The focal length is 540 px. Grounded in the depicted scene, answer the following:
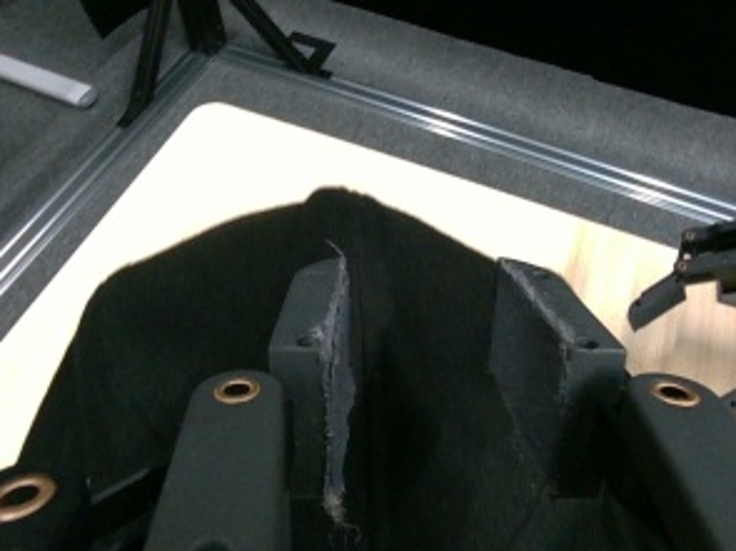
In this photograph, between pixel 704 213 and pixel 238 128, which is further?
pixel 704 213

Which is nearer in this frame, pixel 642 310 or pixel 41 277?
pixel 642 310

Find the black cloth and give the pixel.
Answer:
[395, 295]

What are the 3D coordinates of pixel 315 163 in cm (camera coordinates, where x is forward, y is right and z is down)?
(49.6, -4.8, -10.3)

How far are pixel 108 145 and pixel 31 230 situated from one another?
28.4cm

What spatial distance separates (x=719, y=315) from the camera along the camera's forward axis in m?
0.439

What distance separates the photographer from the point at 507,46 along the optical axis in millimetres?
1347

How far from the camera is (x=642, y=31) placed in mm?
1173

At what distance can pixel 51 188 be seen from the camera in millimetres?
1295

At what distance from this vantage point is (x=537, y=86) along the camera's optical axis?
1510 millimetres

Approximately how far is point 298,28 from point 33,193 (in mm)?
857

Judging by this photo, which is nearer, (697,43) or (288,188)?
(288,188)

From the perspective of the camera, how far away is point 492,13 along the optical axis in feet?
4.230

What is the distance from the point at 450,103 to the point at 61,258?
3.386ft

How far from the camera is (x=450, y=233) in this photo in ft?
1.526

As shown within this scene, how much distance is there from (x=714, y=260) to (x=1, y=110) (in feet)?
5.431

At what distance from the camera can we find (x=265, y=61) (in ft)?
5.057

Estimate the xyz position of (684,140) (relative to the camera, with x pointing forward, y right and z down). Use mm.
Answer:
(1421, 844, -359)
